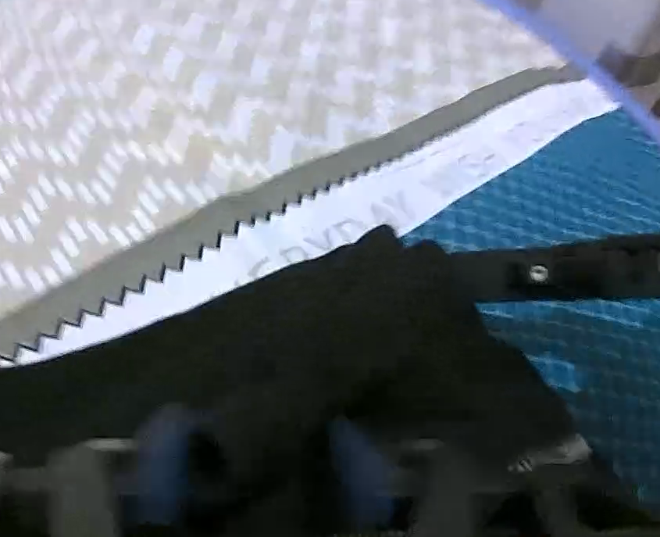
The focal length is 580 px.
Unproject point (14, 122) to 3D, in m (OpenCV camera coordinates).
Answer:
(-0.160, -0.077, 0.259)

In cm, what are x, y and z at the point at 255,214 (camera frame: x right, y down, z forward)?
(-3.3, -2.4, 25.6)

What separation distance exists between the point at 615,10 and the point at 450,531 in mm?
600

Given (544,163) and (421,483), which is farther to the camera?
(544,163)

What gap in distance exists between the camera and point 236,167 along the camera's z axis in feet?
0.896

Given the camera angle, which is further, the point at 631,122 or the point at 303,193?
the point at 631,122

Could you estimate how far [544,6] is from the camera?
55.4cm

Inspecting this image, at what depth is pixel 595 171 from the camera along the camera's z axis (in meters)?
0.367

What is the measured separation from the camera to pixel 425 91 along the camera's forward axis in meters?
0.360

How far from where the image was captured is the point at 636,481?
8.88 inches

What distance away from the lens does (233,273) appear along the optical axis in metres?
0.233

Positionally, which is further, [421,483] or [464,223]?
[464,223]

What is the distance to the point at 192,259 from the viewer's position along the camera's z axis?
0.233m

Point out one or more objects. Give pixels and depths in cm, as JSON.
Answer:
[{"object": "bedspread", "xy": [17, 122], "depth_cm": 26.0}]

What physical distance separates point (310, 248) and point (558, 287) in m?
0.115

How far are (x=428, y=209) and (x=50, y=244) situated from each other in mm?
180

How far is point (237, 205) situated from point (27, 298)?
10.1 centimetres

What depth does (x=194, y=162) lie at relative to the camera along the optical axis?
268mm
